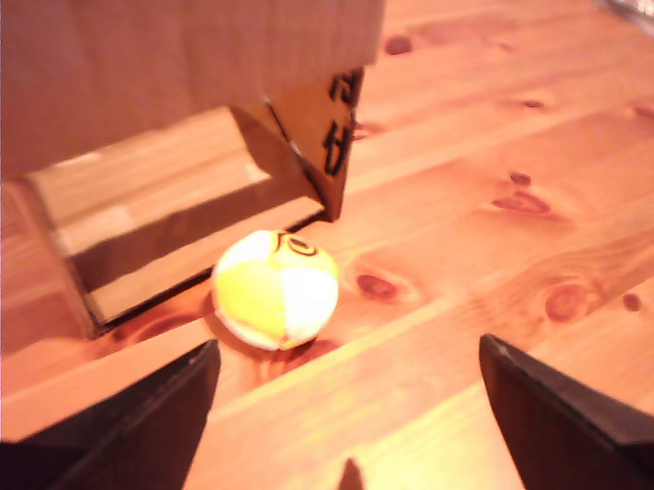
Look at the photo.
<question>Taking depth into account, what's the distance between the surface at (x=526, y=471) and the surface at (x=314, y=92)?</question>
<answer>8.0 in</answer>
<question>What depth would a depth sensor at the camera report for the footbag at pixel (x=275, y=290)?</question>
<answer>7.8 in</answer>
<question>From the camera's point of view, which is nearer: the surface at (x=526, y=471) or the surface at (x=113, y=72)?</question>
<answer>the surface at (x=526, y=471)</answer>
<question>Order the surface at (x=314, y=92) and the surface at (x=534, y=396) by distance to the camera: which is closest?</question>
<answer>the surface at (x=534, y=396)</answer>
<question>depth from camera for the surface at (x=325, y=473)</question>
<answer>7.6 in</answer>
